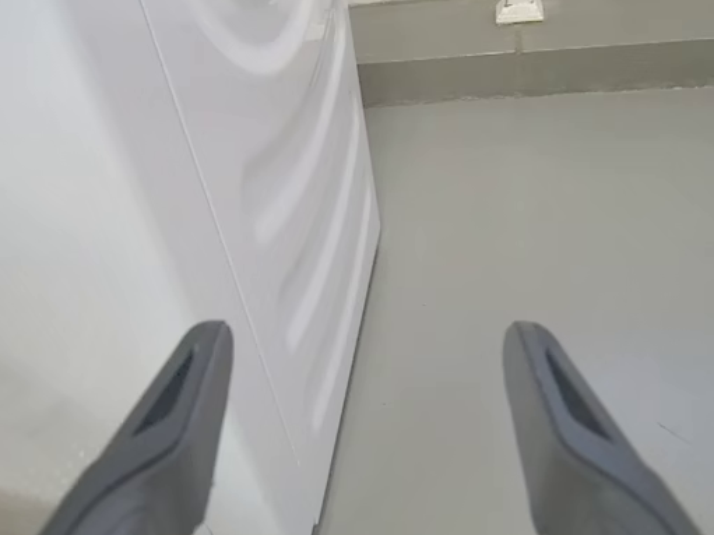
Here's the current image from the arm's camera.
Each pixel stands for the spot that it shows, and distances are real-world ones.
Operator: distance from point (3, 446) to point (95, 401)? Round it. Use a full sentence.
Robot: The distance separating point (3, 446) and point (95, 401) is roughly 10 cm.
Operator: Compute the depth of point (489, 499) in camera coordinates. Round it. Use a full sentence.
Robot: In camera coordinates, point (489, 499) has a depth of 54 cm.
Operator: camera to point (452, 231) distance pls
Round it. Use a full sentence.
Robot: In this image, the depth of point (452, 231) is roughly 79 cm.
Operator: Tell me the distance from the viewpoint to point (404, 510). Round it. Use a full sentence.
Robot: Looking through the camera, point (404, 510) is about 55 cm away.
